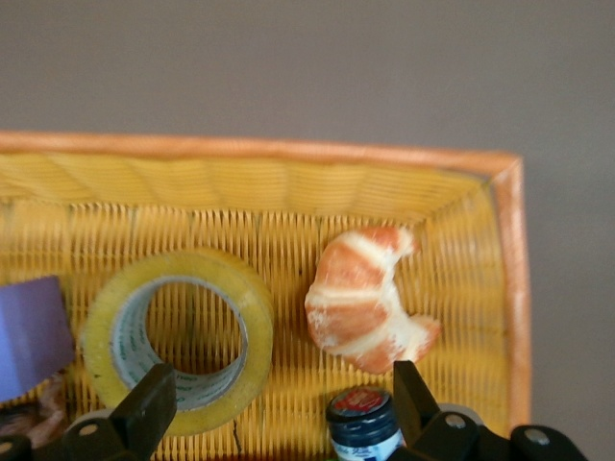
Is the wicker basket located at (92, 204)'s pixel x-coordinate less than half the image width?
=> yes
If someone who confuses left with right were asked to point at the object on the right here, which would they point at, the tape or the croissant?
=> the tape
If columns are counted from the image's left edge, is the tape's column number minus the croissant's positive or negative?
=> negative
